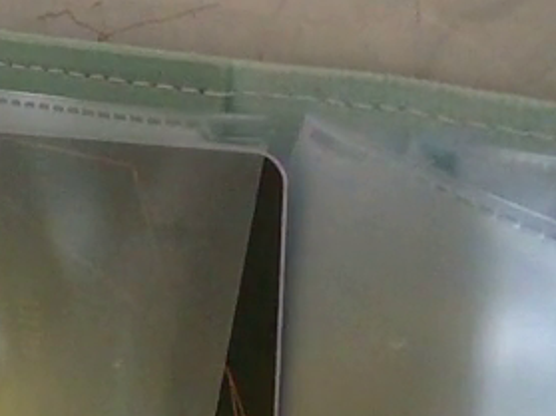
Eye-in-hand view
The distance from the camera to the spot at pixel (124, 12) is 4 in.
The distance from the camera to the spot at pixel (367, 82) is 3 in.
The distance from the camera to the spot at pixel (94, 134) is 4 in.
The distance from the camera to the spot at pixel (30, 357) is 4 in.
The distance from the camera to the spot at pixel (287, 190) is 3 in.
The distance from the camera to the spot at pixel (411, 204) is 3 in.
